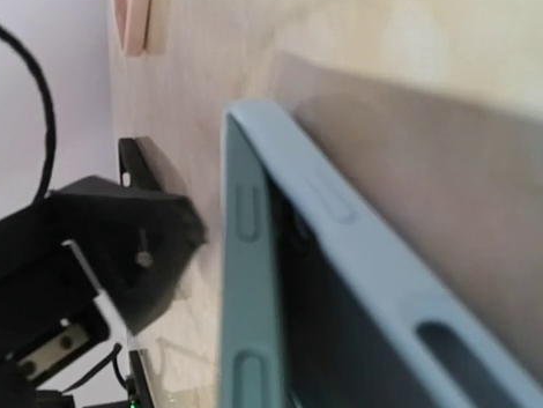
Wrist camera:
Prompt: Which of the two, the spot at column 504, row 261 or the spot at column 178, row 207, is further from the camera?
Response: The spot at column 178, row 207

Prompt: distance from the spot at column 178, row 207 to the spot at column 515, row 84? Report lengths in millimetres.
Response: 132 millimeters

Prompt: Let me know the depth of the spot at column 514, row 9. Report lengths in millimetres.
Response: 68 millimeters

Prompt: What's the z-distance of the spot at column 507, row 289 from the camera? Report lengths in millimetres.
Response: 75 millimeters

